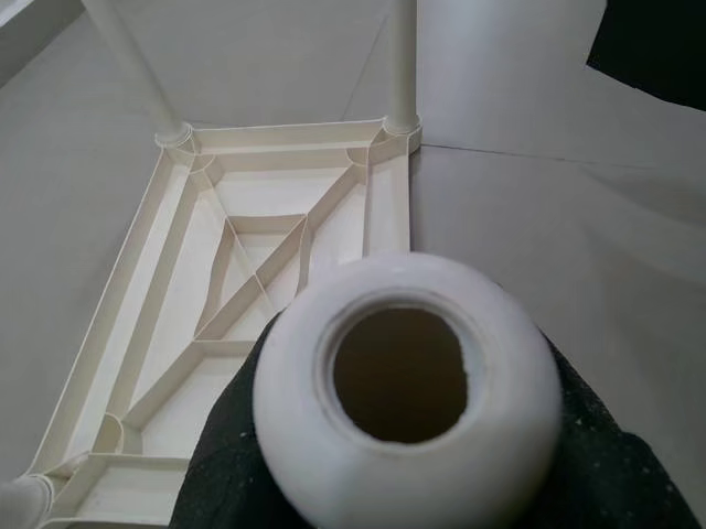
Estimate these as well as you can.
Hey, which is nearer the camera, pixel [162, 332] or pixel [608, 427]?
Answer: Pixel [608, 427].
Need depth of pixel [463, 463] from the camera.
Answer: 0.075 meters.
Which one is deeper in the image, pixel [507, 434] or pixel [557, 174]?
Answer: Pixel [557, 174].
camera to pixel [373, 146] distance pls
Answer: 0.572 meters.
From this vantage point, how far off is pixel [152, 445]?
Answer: 0.415 meters.
